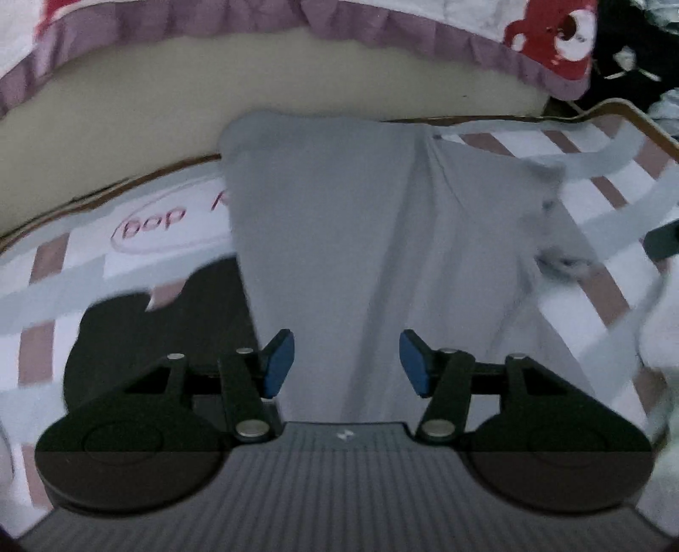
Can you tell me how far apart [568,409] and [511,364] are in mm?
32

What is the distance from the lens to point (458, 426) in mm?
63

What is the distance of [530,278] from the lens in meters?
0.27

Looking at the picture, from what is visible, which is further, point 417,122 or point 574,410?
point 417,122

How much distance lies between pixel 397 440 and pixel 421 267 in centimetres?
22.7

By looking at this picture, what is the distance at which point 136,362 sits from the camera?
8.74 inches

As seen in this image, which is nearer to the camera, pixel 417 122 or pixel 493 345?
pixel 493 345

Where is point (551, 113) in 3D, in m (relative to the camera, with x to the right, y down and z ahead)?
(0.407, -0.326, 0.457)

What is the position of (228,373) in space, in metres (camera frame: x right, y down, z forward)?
(-0.035, 0.028, 0.088)

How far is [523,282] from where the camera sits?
0.27 metres

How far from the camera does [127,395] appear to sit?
64 mm

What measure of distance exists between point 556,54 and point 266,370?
0.55 meters

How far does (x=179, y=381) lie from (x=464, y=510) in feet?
0.26

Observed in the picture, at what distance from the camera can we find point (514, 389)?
7.6 cm

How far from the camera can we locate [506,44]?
29.9 centimetres

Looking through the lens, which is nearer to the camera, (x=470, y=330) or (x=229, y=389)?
(x=229, y=389)

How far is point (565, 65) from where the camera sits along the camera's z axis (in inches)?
12.45
